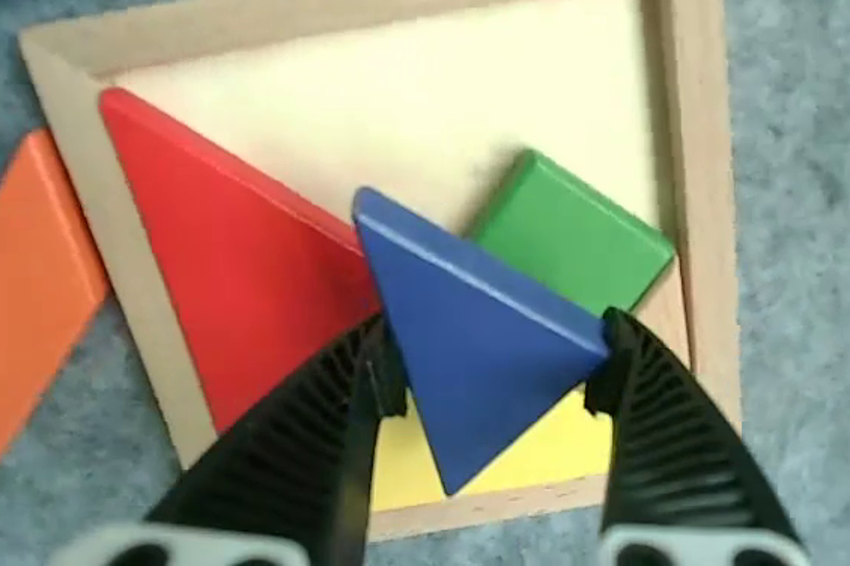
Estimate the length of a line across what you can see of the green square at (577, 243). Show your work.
Actual span ≈ 3.8 cm
Opposite edges: (495, 189), (649, 291)
Span in pixels = sqrt((649 - 495)^2 + (291 - 189)^2) = 185 px
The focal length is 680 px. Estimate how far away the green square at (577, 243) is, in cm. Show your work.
Distance from the camera = focal length * actual span / span in pixels = 680 * 3.8 / 185 = 14.0 cm
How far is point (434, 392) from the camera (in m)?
0.114
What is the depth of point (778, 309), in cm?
15.0
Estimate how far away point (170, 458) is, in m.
0.152
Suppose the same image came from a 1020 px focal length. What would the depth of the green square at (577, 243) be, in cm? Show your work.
Distance from the camera = focal length * actual span / span in pixels = 1020 * 3.8 / 185 = 21.0 cm
